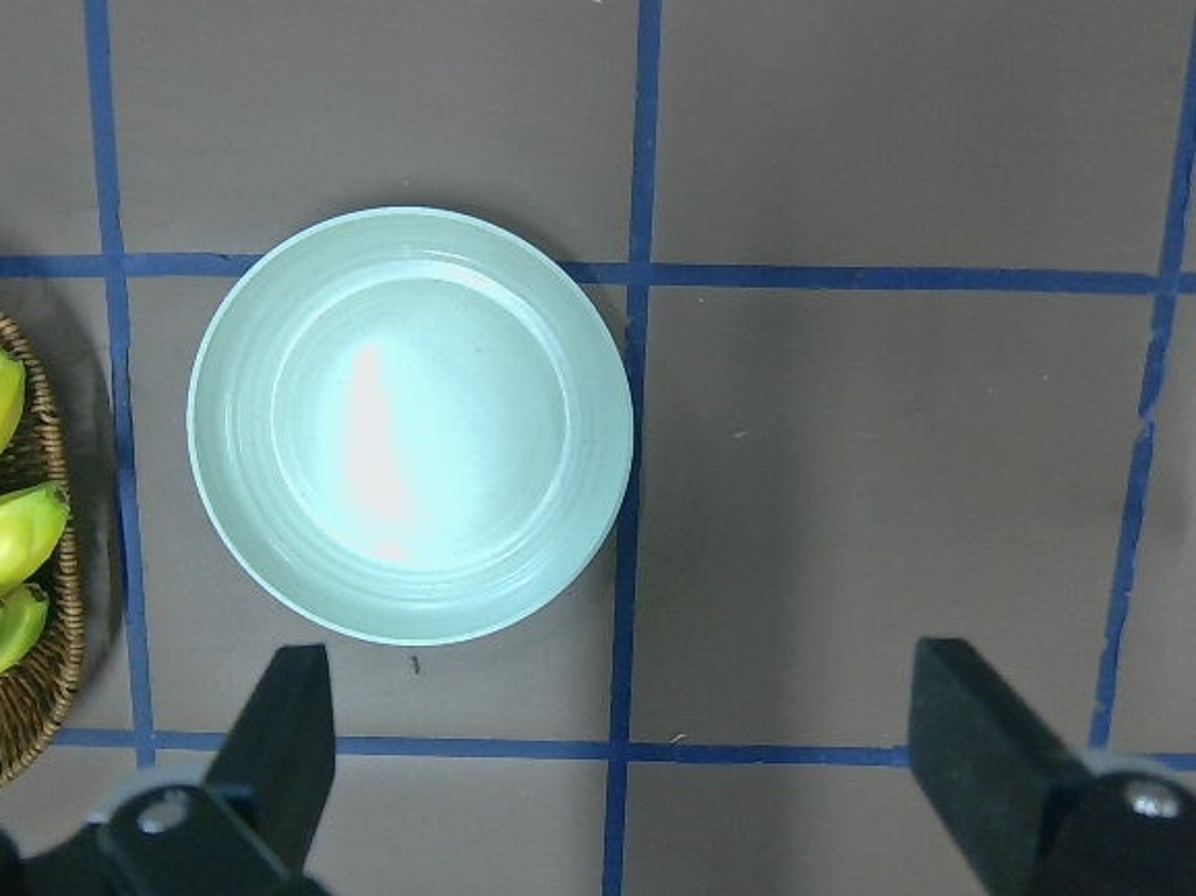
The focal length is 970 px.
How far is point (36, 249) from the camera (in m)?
0.436
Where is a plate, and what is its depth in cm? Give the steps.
Position in the image: (412, 425)
Endpoints: (252, 268), (569, 584)
Size in pixels = sqrt((569 - 252)^2 + (584 - 268)^2) = 448 px
Real size ≈ 19.6 cm
Depth = focal length * real size / size in pixels = 970 * 19.6 / 448 = 42.4 cm
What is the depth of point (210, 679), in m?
0.477
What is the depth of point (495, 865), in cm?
49.5
